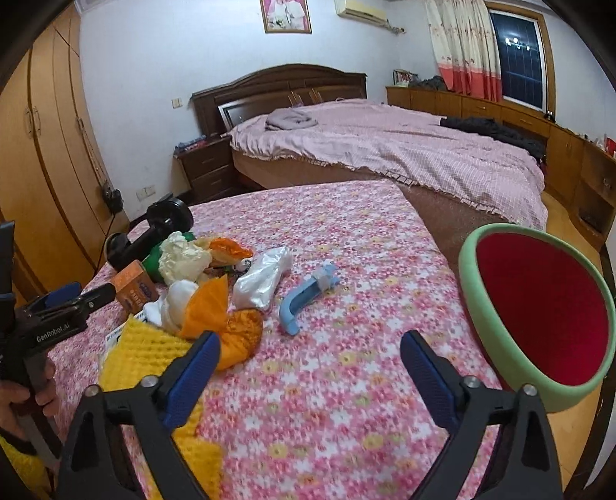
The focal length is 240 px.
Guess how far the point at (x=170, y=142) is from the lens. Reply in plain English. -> Its depth is about 61.6 inches.
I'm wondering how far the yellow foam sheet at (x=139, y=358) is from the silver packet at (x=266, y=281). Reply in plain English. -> It comes to 5.2 inches.
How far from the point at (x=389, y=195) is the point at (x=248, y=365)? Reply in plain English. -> Roughly 12.4 inches.
